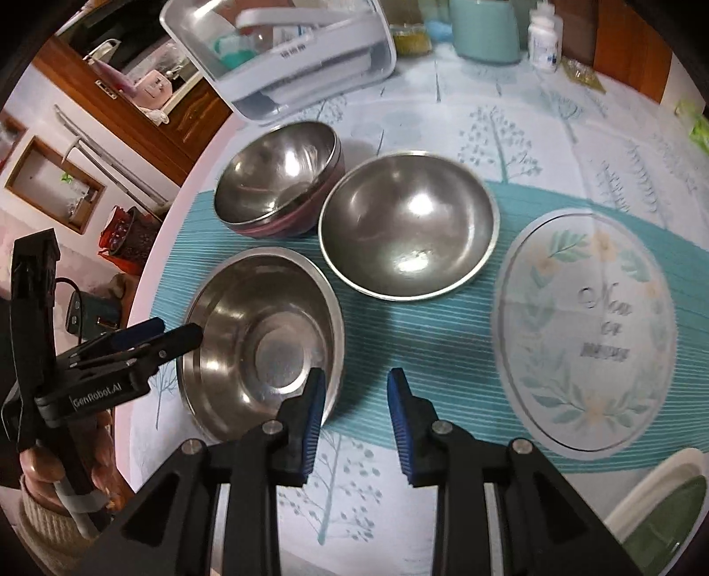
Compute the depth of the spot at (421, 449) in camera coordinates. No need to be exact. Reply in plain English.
The camera sees the spot at (421, 449) at a depth of 73 mm.

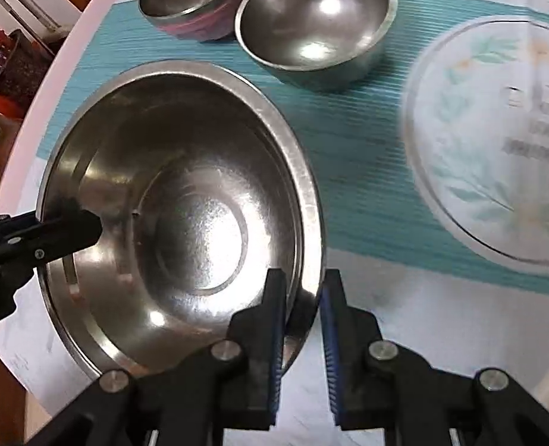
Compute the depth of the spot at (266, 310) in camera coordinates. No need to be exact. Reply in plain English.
The camera sees the spot at (266, 310) at a depth of 101 mm.

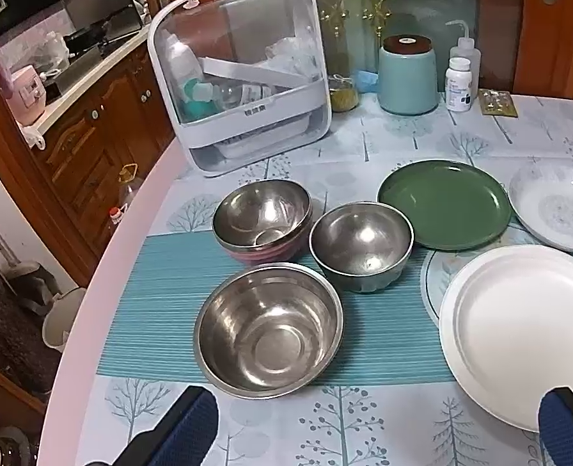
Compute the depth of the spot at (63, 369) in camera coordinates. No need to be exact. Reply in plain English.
The camera sees the spot at (63, 369) at a depth of 448 mm.

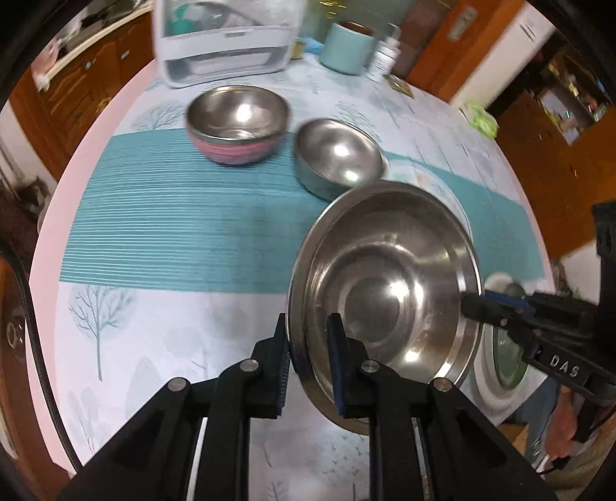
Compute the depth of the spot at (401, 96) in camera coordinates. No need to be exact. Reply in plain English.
The camera sees the spot at (401, 96) at a depth of 459 mm.

